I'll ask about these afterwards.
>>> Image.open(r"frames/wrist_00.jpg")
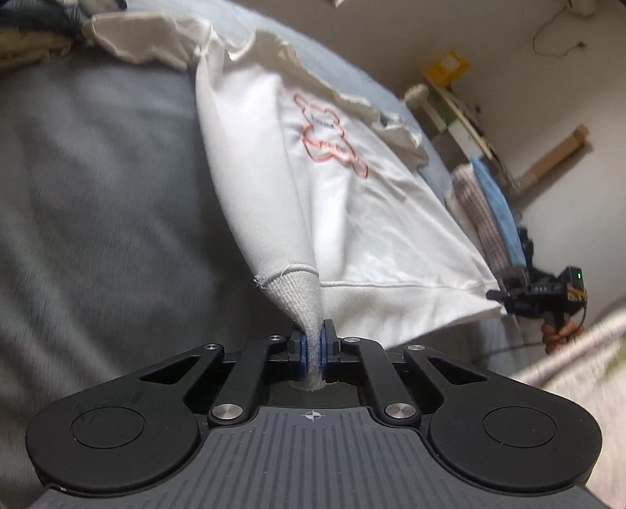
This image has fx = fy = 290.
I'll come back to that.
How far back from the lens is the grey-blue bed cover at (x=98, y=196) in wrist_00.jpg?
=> 19.0 cm.
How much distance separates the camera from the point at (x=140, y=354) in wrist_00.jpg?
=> 17.1 cm.
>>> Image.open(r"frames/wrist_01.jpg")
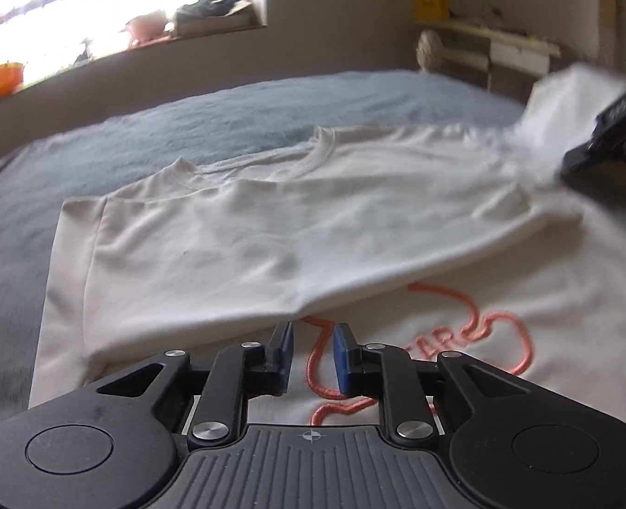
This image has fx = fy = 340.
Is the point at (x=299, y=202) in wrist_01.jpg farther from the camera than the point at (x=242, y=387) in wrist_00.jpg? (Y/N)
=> Y.
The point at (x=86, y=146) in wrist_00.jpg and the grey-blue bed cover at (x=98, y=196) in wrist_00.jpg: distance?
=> 5.9 cm.
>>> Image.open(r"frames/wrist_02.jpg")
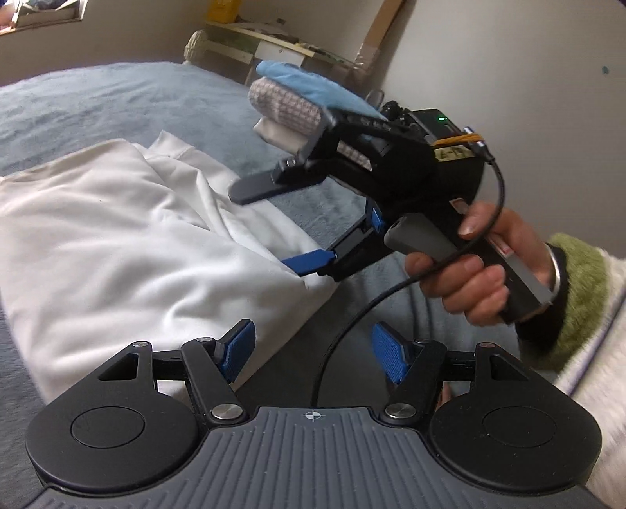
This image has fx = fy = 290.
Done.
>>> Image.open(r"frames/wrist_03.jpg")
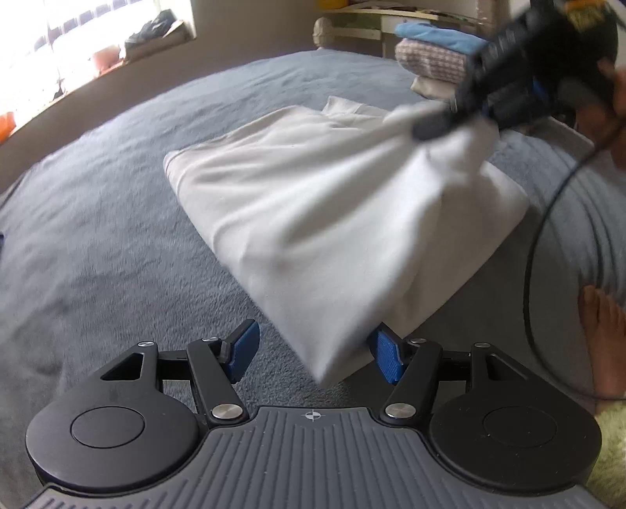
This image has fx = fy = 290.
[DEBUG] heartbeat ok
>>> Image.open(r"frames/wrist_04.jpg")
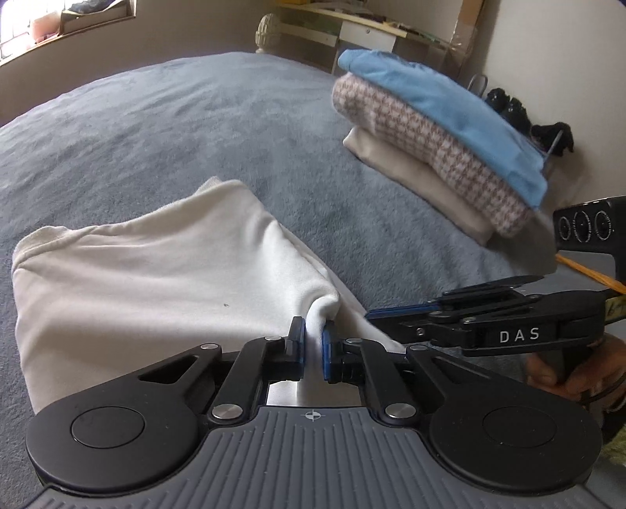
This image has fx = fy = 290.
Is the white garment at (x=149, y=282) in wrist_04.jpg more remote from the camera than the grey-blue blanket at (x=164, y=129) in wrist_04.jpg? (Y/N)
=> N.
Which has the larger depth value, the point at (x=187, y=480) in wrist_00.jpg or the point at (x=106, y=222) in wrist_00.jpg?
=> The point at (x=106, y=222) in wrist_00.jpg.
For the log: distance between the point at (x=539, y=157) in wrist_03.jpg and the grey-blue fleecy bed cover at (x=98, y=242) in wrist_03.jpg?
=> 54.8 cm.
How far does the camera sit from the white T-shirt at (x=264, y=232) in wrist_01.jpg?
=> 25.9 cm.
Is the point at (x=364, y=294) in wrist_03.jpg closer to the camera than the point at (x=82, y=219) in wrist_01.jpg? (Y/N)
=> Y.
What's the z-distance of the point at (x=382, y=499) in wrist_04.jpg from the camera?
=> 3.7 cm.
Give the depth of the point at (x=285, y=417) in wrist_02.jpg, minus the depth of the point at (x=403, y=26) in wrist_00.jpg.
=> -115.8 cm.
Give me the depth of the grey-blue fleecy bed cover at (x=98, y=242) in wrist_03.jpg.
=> 23.9 cm.
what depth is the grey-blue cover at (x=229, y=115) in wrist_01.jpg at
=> 51.8 cm.
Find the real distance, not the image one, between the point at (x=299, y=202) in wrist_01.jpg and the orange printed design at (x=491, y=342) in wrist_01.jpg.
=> 18.8 cm.
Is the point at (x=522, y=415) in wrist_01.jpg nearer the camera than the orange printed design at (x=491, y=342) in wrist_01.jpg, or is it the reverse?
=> The point at (x=522, y=415) in wrist_01.jpg.
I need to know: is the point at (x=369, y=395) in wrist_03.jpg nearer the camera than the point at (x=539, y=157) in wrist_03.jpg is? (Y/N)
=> Y.
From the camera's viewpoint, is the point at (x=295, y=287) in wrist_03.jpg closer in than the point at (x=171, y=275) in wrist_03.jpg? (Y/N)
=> Y.
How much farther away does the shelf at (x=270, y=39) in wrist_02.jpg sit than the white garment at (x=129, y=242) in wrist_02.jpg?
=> 87.8 cm.
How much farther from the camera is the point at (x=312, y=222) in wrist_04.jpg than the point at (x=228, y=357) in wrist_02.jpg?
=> 18.4 cm.
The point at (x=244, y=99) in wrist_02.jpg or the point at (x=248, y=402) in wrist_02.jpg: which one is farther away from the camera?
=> The point at (x=244, y=99) in wrist_02.jpg.
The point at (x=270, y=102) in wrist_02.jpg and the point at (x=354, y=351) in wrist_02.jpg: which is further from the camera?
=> The point at (x=270, y=102) in wrist_02.jpg.
